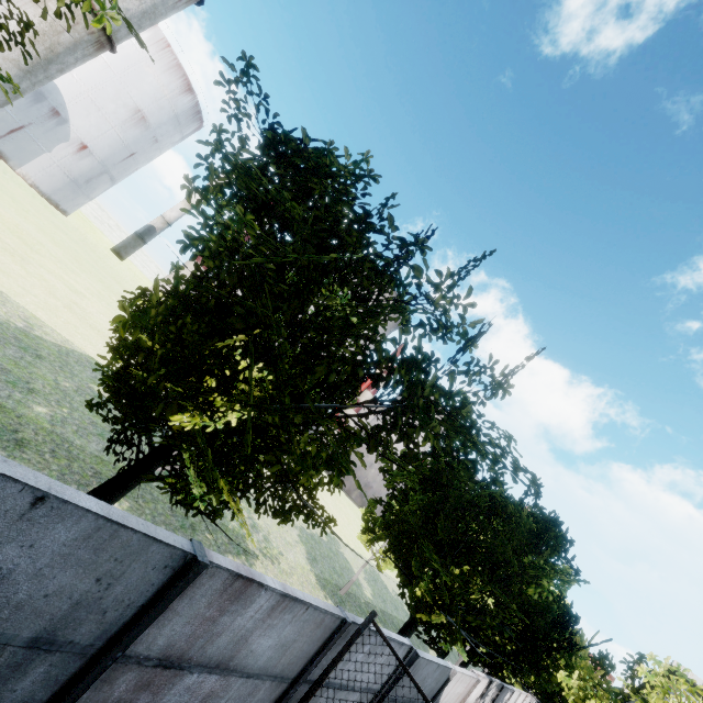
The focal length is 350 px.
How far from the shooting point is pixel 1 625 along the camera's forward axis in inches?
88.0

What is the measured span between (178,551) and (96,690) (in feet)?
4.23

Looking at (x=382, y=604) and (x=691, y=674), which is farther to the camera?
(x=382, y=604)

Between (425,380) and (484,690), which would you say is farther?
(484,690)

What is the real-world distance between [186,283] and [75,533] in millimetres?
4262

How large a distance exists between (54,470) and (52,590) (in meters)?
8.53

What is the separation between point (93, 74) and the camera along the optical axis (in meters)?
59.0

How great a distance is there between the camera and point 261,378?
20.1 ft

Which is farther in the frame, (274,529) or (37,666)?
(274,529)

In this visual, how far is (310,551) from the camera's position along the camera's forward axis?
22.4 metres

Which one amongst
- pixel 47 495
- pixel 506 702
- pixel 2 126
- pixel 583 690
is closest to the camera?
pixel 47 495

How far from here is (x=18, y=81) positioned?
30891 millimetres

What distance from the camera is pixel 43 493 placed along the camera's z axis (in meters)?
2.12

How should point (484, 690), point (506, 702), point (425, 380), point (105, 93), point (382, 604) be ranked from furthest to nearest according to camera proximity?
point (105, 93) > point (382, 604) > point (506, 702) > point (484, 690) > point (425, 380)

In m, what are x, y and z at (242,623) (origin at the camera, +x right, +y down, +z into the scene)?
(-1.11, 2.76, 3.57)

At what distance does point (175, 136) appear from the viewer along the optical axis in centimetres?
7400

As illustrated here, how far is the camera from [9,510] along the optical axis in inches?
80.5

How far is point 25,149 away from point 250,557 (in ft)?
254

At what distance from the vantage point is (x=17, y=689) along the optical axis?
96.0 inches

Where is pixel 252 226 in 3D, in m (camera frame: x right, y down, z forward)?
(-1.47, -1.84, 5.20)

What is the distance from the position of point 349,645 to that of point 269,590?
2.07 m

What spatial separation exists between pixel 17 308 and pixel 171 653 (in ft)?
58.1

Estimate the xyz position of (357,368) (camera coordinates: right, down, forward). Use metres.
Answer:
(0.09, 0.24, 5.03)
